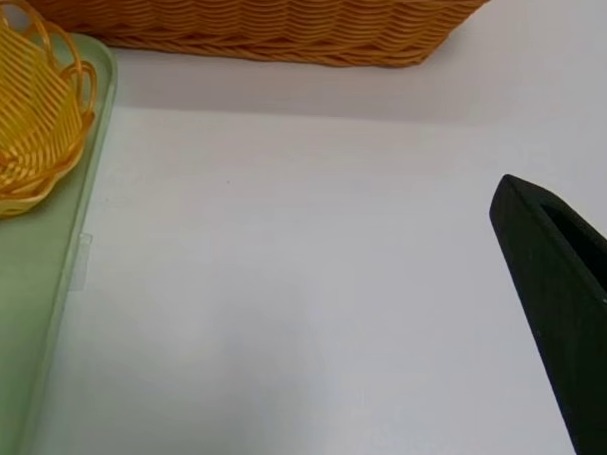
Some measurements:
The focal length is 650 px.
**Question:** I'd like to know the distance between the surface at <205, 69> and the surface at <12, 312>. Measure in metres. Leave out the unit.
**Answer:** 0.179

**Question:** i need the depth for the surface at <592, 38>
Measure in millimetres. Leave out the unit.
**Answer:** 421

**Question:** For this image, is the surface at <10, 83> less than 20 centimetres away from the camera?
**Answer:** no

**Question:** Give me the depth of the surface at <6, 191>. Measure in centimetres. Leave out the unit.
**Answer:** 25.0

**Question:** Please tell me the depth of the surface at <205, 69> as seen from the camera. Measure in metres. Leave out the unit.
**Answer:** 0.374

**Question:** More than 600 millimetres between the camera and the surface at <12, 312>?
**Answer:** no

